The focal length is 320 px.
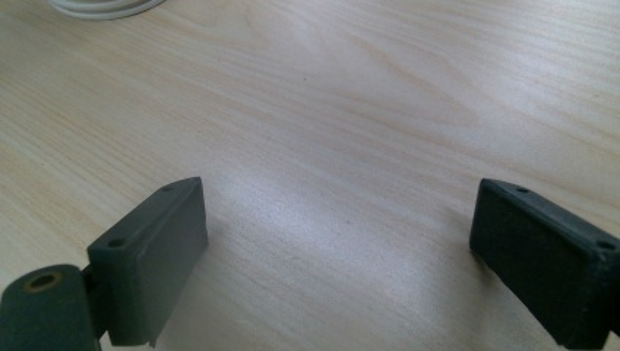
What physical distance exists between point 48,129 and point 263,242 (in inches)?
3.82

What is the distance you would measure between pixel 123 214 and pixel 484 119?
135 millimetres

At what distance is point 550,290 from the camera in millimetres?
63

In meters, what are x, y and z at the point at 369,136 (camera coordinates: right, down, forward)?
(0.023, -0.015, 0.119)

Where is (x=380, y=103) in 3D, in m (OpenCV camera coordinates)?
(0.029, -0.029, 0.126)

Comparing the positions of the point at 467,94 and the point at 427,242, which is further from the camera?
the point at 467,94

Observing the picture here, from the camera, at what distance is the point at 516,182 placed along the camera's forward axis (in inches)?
4.31

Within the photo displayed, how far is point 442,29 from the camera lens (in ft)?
0.480

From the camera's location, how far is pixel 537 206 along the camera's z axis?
0.228 feet

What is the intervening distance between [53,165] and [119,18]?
0.082 metres

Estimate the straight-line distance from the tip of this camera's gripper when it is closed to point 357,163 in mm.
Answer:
15

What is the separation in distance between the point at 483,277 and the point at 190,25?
158 mm

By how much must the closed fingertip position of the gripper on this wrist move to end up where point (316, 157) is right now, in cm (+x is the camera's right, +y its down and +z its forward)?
(-0.6, -1.5, 0.3)

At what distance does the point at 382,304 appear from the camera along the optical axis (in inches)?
3.61

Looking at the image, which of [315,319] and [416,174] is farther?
[416,174]

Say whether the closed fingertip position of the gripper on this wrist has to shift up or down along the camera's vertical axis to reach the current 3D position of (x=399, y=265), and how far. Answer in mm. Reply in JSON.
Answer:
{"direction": "down", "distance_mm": 19}

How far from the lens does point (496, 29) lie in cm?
14.6

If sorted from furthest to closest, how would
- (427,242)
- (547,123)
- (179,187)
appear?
(547,123), (427,242), (179,187)

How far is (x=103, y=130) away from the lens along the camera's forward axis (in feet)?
0.398

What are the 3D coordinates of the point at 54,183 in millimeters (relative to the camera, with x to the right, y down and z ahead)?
(-89, 3, 111)

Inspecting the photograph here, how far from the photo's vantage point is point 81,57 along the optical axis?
140 millimetres

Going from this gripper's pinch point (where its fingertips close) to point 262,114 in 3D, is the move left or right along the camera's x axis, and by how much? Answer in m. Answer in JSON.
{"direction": "left", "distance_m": 0.027}

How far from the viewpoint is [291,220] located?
0.341ft

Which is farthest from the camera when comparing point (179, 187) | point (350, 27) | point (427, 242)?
point (350, 27)

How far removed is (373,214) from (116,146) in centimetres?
9.7

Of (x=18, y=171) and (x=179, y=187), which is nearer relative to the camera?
(x=179, y=187)

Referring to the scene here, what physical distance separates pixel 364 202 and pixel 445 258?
0.098 feet
